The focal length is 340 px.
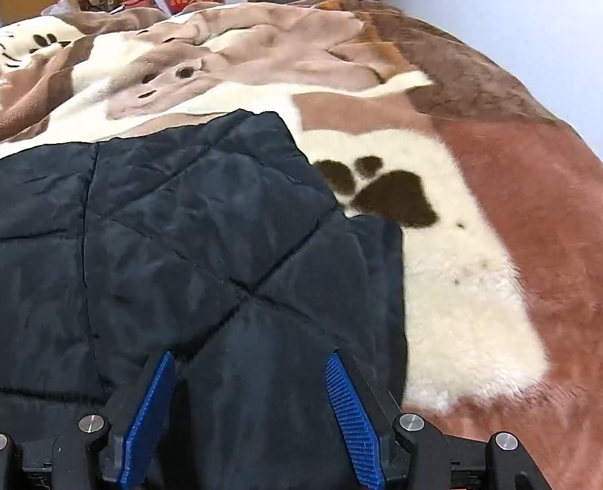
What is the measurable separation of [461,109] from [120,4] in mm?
2360

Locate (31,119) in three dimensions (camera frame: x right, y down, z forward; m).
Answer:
(-0.500, -0.259, 0.468)

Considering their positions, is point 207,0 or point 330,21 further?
point 207,0

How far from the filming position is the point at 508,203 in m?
0.251

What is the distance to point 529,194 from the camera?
0.250 metres

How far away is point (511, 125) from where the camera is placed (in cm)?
30.5

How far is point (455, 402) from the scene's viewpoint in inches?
6.85

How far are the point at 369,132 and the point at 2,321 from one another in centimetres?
35.3

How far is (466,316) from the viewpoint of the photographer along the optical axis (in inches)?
8.02

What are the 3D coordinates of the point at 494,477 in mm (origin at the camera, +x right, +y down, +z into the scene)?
(47, 50, 55)

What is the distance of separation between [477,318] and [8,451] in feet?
0.793

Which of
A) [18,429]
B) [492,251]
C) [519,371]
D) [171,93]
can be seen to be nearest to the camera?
[18,429]

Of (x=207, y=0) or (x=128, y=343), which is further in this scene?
(x=207, y=0)

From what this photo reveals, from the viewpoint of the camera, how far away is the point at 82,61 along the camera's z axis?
51.9 centimetres

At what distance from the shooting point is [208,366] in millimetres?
127

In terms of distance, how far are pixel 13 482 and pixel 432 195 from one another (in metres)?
0.308

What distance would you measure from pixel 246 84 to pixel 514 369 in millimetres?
466

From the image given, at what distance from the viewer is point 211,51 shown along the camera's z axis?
0.556 m

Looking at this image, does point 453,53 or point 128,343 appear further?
point 453,53

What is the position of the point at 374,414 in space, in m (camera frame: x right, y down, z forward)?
(0.020, 0.043, 0.080)

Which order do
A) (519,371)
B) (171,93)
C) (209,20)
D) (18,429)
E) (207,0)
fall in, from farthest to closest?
(207,0)
(209,20)
(171,93)
(519,371)
(18,429)

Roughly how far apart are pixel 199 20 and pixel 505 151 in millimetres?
633

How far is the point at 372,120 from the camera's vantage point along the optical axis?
1.174 ft
